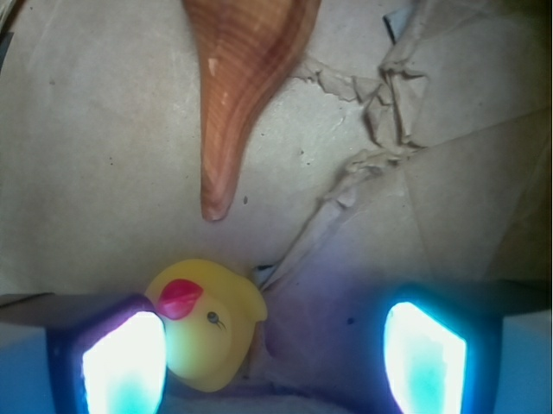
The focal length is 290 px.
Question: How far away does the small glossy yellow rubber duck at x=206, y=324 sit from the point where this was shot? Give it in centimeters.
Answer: It's roughly 7.4 cm from the lens.

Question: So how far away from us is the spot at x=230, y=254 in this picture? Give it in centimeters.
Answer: Depth: 8.5 cm.

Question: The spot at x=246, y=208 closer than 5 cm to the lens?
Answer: no

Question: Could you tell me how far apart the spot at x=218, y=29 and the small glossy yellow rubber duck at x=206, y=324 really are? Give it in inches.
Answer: I get 2.8 in.

